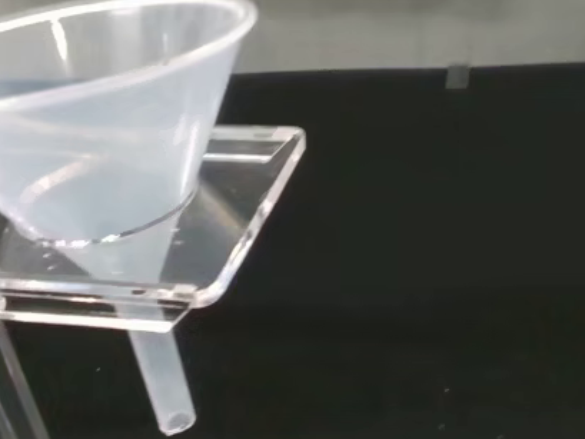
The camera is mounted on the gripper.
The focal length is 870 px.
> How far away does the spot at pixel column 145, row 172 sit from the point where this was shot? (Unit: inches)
about 7.9 inches
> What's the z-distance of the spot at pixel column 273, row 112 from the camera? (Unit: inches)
about 27.1 inches
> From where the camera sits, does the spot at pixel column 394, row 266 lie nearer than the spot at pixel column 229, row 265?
no
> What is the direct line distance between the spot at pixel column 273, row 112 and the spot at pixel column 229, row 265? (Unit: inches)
about 19.8 inches
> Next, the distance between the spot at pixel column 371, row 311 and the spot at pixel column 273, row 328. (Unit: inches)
about 2.0 inches
